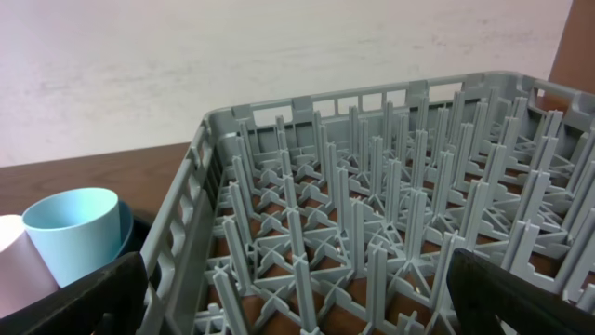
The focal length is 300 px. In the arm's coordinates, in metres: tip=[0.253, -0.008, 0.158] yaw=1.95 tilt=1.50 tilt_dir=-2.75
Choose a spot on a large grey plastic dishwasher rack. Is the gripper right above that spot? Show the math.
Large grey plastic dishwasher rack: pixel (323, 201)
Spot straight below the gripper: below the image
Offset right in the image ≈ 0.013 m
Offset up in the image ≈ 0.255 m
Image right, in the arm's axes = (cos(yaw), sin(yaw)) = (cos(1.95), sin(1.95)) = (-0.370, 0.929)
Image up, in the arm's axes = (-sin(yaw), cos(yaw)) = (-0.929, -0.370)
Move = offset right × image right + offset up × image up = 0.013 × (-0.370, 0.929) + 0.255 × (-0.929, -0.370) = (-0.242, -0.082) m
New position = tip + move = (0.253, -0.008) + (-0.242, -0.082) = (0.011, -0.090) m
Distance to move = √((-0.242)² + (-0.082)²) = 0.256 m
Lined up (within 0.02 m)? 0.256 ≥ 0.02, so no
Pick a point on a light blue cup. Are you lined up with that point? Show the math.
Light blue cup: pixel (89, 222)
Spot straight below the gripper: below the image
Offset right in the image ≈ -0.194 m
Offset up in the image ≈ 0.141 m
Image right, in the arm's axes = (cos(yaw), sin(yaw)) = (cos(1.95), sin(1.95)) = (-0.370, 0.929)
Image up, in the arm's axes = (-sin(yaw), cos(yaw)) = (-0.929, -0.370)
Move = offset right × image right + offset up × image up = -0.194 × (-0.370, 0.929) + 0.141 × (-0.929, -0.370) = (-0.059, -0.232) m
New position = tip + move = (0.253, -0.008) + (-0.059, -0.232) = (0.194, -0.240) m
Distance to move = √((-0.059)² + (-0.232)²) = 0.239 m
Lined up (within 0.02 m)? 0.239 ≥ 0.02, so no
